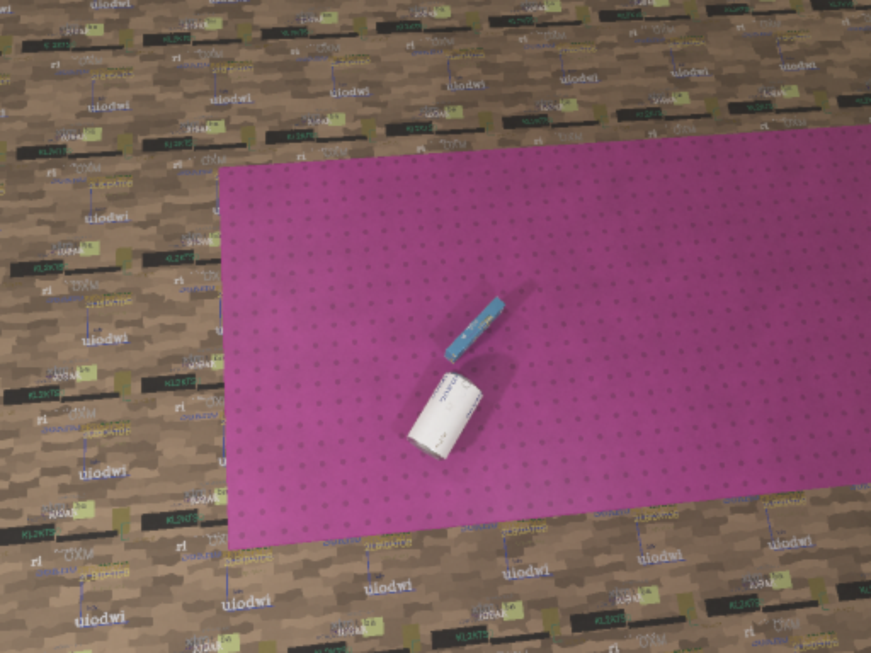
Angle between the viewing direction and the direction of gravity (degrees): 15°
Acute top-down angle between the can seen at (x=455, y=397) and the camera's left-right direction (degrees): 59°
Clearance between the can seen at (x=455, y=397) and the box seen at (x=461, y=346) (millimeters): 21 mm
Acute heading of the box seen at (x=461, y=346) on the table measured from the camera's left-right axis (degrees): 47°
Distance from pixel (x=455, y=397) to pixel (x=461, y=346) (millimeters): 83 mm
